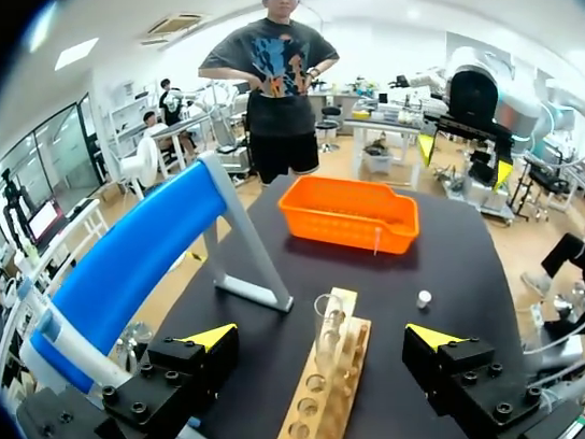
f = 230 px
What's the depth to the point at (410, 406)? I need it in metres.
0.206 m
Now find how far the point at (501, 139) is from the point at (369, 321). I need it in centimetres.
34.4 cm
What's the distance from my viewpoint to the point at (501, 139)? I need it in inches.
7.6 in
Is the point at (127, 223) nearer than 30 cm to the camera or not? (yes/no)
Yes
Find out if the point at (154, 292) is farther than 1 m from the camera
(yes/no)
Yes
